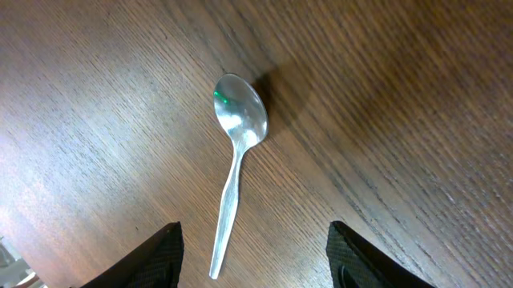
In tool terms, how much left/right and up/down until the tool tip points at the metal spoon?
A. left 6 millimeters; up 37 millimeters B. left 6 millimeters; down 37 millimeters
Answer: A
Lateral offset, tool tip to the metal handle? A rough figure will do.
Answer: Left 14 millimeters
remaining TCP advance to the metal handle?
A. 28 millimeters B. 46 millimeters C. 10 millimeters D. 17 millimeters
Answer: B
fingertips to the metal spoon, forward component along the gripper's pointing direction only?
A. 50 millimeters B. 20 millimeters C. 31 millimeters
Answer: C
